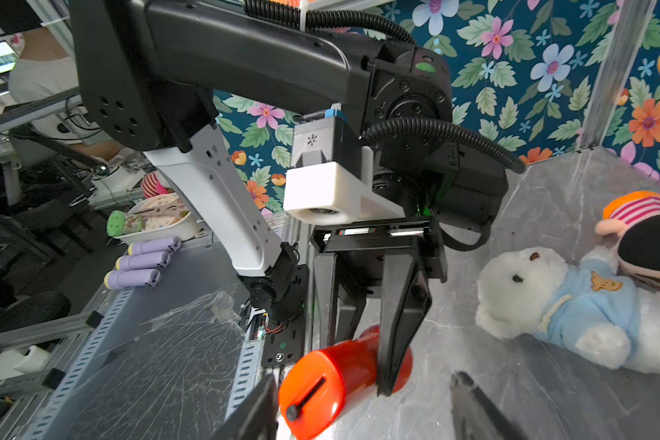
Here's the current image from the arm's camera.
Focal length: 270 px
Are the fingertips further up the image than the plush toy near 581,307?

no

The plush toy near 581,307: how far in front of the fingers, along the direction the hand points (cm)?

18.4 centimeters

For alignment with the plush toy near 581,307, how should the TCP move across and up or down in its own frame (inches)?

10.1 inches right, then 4.9 inches down

